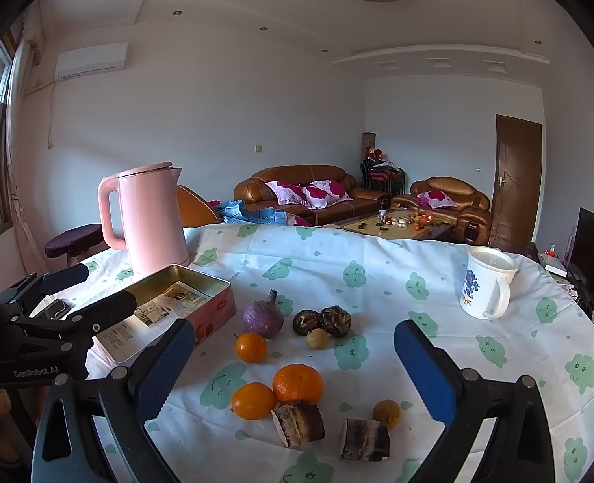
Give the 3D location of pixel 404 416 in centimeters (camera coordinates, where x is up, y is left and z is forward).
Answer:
(-16.5, -10.4, 16.9)

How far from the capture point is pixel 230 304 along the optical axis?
0.325 meters

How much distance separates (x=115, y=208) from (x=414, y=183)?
4176mm

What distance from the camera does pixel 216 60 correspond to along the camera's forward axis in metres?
2.194

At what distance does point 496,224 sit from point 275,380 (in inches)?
170.80

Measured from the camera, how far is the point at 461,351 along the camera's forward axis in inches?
9.34

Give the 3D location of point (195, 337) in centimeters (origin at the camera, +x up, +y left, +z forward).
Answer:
(-11.9, 12.6, 26.5)

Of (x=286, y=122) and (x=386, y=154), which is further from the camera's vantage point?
(x=386, y=154)

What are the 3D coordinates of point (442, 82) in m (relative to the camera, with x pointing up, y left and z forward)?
(2.817, -2.557, 2.981)

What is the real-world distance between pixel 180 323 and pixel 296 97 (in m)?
3.722

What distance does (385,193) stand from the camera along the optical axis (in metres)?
3.540

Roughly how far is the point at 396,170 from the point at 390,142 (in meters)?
0.665

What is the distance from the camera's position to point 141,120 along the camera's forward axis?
187.1 centimetres

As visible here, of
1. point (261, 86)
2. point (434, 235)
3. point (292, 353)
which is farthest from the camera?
point (261, 86)

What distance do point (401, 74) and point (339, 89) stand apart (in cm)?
130.5

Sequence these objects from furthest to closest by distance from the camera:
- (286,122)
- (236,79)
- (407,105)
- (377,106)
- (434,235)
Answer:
(377,106), (407,105), (286,122), (236,79), (434,235)

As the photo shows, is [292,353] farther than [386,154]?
No

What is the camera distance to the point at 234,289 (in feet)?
1.317

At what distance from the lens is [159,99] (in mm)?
1930

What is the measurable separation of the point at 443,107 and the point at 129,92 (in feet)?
14.944

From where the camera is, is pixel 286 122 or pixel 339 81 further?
pixel 339 81

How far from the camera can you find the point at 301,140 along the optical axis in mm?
3383

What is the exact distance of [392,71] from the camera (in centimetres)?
339.2
